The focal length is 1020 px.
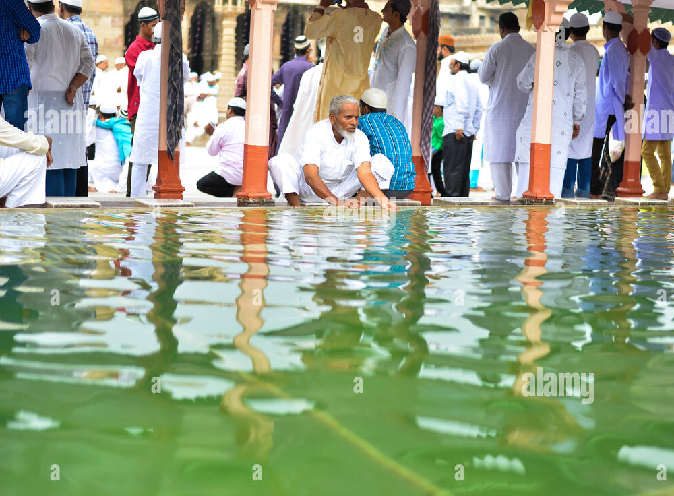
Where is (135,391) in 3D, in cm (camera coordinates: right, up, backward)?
(-47, -34, -241)

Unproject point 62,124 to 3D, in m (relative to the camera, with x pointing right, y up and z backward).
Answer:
(-2.27, 1.02, -8.51)

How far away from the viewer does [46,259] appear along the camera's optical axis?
176 inches

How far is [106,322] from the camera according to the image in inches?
124

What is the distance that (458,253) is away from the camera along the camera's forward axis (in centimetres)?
528

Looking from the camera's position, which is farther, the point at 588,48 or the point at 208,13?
the point at 208,13

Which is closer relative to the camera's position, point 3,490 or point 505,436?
point 3,490

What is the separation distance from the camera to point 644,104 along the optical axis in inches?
447

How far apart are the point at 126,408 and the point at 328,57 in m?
6.86

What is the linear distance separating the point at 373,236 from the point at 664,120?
6.43m

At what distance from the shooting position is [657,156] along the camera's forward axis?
12.3 metres

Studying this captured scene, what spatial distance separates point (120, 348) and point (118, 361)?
14 centimetres

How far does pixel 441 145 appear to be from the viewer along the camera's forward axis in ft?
39.4

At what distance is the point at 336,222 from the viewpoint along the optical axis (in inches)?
258

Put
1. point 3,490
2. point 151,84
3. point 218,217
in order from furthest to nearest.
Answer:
point 151,84 → point 218,217 → point 3,490

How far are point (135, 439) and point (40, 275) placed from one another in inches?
81.8

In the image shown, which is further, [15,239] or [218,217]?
[218,217]

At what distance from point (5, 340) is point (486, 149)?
7896 millimetres

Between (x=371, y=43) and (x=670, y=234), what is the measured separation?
10.9ft

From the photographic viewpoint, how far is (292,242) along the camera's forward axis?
17.8 ft

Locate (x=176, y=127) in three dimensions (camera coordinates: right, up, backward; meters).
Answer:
(-1.44, 1.08, -9.18)

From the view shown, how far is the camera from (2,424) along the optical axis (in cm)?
214

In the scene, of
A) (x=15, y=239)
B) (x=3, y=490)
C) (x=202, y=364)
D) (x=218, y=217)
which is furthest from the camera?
(x=218, y=217)
